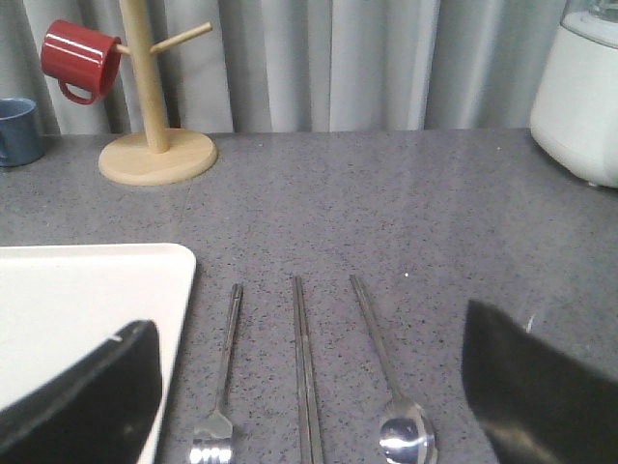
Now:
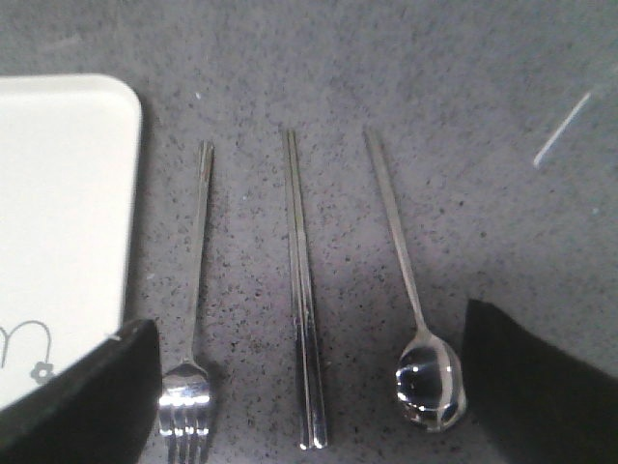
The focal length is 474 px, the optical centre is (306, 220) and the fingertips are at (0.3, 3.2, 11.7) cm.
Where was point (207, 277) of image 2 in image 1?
[233, 367]
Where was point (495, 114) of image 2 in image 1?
[443, 269]
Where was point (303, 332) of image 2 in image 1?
[306, 399]
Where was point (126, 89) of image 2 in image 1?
[186, 250]
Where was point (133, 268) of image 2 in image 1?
[179, 361]
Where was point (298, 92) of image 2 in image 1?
[304, 256]
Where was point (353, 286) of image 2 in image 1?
[345, 373]
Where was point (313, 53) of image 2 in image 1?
[314, 235]
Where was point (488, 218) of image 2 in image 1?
[444, 331]
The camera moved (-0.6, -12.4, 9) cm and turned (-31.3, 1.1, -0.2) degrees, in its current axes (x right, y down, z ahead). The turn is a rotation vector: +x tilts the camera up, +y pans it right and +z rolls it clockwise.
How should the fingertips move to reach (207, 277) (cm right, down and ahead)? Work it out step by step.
Same point in image 1: (233, 367)
Lens distortion: small
With the camera's turn undone = (233, 367) rotated by (31.3, -1.1, 0.2) degrees = (225, 101)
Disparity in y = 101 - 277 = -176 px
Pixels from centre = 101 - 220 = -119 px
Depth = (focal length * move down - pixels from centre * move ahead) / disparity = (474 * (-12.4) - (-119) * 9) / (-176) = (-5877.6 - (-1071)) / (-176) = -4806.6 / (-176) = 27.3 cm
Right of the camera = (x - centre x) * depth / focal length = (207 - 306) * 27.3 / 474 = -5.7 cm
Down from the camera = (y - centre y) * depth / focal length = (277 - 220) * 27.3 / 474 = 3.3 cm
Offset = (right, down, depth) - fingertips = (-5.7, 3.3, 27.3) - (0.3, 3.2, 11.7) = (-6.0, 0.1, 15.6) cm
Is that point where the fingertips would close? no
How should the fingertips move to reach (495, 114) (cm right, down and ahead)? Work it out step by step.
Same point in image 1: (443, 269)
Lens distortion: small
With the camera's turn undone = (443, 269) rotated by (31.3, -1.1, 0.2) degrees = (446, -4)
Disparity in y = -4 - 114 = -118 px
Pixels from centre = -4 - 220 = -224 px
Depth = (focal length * move down - pixels from centre * move ahead) / disparity = (474 * (-12.4) - (-224) * 9) / (-118) = (-5877.6 - (-2016)) / (-118) = -3861.6 / (-118) = 32.7 cm
Right of the camera = (x - centre x) * depth / focal length = (495 - 306) * 32.7 / 474 = 13.0 cm
Down from the camera = (y - centre y) * depth / focal length = (114 - 220) * 32.7 / 474 = -7.3 cm
Offset = (right, down, depth) - fingertips = (13.0, -7.3, 32.7) - (0.3, 3.2, 11.7) = (12.7, -10.5, 21.0) cm
Is that point where the fingertips would close? no
